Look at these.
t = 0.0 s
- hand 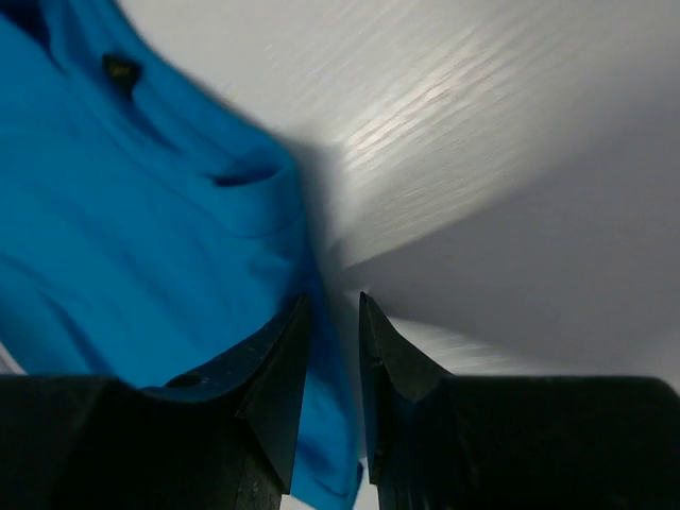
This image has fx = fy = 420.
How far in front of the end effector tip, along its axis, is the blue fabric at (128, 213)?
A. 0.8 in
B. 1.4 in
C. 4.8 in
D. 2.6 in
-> D
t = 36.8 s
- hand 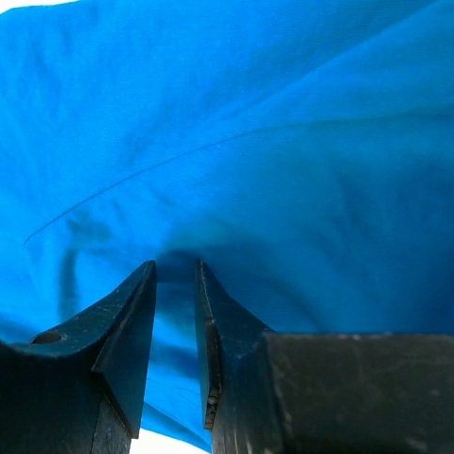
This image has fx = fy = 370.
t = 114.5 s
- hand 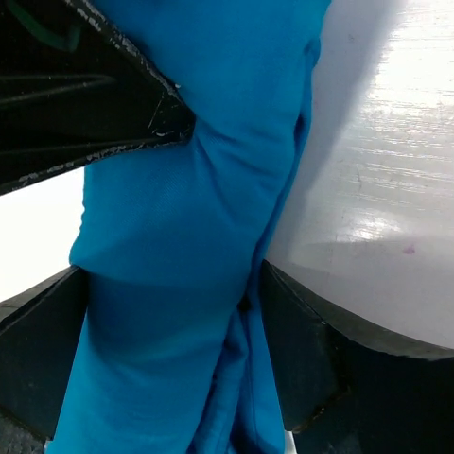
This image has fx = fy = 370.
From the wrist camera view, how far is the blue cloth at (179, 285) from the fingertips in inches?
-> 0.8 in
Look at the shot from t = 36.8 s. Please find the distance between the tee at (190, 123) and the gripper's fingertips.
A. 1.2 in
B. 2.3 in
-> B
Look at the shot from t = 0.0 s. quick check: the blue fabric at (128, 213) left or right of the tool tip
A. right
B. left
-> B
